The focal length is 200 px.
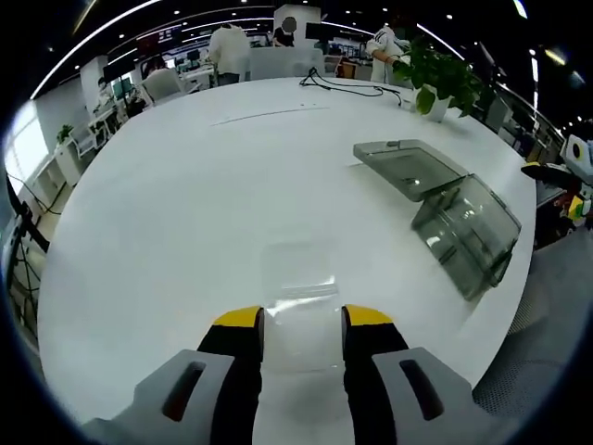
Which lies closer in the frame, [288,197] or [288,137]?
[288,197]

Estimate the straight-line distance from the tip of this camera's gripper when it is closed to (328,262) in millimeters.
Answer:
55

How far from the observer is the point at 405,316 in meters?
0.128

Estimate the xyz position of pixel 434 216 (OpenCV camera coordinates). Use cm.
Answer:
(16.3, -0.6, 20.1)

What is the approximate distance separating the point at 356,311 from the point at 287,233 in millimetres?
102

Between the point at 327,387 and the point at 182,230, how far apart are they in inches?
7.50

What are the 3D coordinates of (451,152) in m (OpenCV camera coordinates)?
(0.365, -0.167, 0.348)

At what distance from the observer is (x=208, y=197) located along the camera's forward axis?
8.22 inches

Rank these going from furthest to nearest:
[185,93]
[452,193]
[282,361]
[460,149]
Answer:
[185,93] → [460,149] → [452,193] → [282,361]

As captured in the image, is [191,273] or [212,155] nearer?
[191,273]

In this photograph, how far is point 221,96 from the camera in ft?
1.810

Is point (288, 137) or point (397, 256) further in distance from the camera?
point (288, 137)

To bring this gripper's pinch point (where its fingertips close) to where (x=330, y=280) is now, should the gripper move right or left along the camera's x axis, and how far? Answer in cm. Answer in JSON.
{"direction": "right", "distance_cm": 2.0}

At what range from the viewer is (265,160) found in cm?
25.9

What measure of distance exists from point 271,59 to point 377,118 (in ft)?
2.590

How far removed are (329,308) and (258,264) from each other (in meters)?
0.068

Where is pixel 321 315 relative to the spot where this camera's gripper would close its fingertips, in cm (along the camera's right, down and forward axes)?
(1.2, 1.0, 1.6)

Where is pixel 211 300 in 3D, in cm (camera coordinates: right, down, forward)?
(-7.0, 6.2, 13.3)

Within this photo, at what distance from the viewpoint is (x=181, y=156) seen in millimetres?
274

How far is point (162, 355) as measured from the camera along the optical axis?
9.5 centimetres

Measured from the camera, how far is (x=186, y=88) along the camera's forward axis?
4.634 feet

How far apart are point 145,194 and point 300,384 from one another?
0.289m

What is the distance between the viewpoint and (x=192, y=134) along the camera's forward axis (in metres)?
0.332

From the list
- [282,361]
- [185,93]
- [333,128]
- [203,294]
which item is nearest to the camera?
[282,361]

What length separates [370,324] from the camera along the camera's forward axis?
0.082 m

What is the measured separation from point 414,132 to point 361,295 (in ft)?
1.453

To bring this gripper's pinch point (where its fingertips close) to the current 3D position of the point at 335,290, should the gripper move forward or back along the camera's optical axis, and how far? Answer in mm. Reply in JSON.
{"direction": "forward", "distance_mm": 29}
